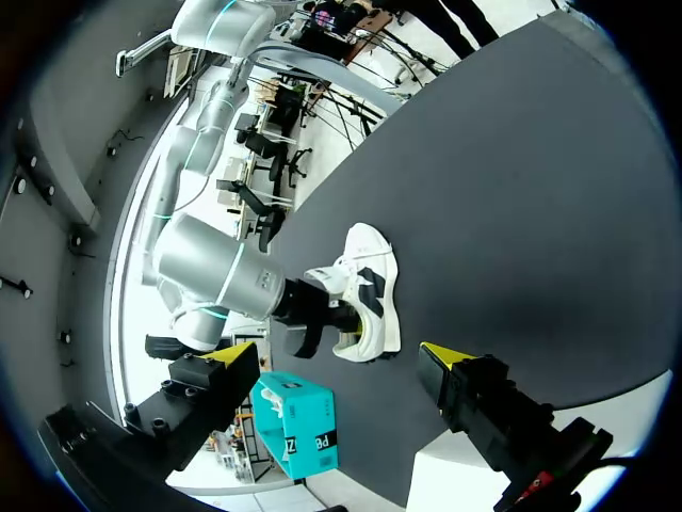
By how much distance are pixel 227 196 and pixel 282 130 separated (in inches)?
87.55

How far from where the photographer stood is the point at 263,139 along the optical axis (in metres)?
2.787

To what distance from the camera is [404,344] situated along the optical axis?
400 mm

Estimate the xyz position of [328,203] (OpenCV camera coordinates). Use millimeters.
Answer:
(-33, -190, 718)

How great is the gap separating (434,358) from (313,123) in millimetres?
3924

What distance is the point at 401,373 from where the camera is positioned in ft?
1.280

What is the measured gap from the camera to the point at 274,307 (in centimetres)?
30.1

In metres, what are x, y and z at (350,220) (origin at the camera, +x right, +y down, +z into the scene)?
(0.030, -0.112, 0.606)

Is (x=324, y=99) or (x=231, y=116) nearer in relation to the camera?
(x=231, y=116)

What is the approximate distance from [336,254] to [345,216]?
0.368 ft

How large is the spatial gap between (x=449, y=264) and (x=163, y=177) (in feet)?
2.305

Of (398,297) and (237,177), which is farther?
(237,177)

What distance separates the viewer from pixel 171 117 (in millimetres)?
2478

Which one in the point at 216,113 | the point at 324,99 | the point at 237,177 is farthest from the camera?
the point at 237,177

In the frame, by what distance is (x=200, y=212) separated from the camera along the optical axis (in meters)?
3.101

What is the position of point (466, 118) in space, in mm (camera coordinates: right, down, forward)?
(244, -273, 316)

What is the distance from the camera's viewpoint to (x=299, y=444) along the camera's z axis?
1.494ft

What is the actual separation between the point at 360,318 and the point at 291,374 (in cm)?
56.7

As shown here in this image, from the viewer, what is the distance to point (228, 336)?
105.32 inches

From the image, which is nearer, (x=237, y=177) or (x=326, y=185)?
(x=326, y=185)

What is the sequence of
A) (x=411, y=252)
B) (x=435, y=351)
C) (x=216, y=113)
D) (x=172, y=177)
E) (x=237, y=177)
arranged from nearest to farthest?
1. (x=435, y=351)
2. (x=411, y=252)
3. (x=172, y=177)
4. (x=216, y=113)
5. (x=237, y=177)

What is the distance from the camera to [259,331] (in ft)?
10.220

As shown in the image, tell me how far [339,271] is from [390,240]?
0.129 m
